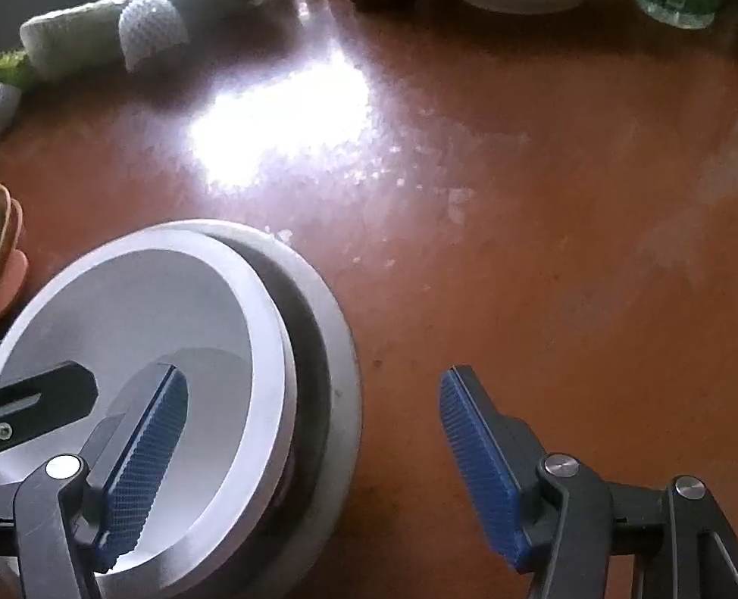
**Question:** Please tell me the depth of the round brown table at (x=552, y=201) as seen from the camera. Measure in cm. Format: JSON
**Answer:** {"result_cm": 19.0}

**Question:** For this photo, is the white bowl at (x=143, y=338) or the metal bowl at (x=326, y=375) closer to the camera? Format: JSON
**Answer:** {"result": "metal bowl"}

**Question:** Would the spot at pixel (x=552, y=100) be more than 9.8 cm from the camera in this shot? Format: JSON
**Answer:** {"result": true}

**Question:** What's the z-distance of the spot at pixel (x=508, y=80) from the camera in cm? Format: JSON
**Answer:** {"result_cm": 24.4}

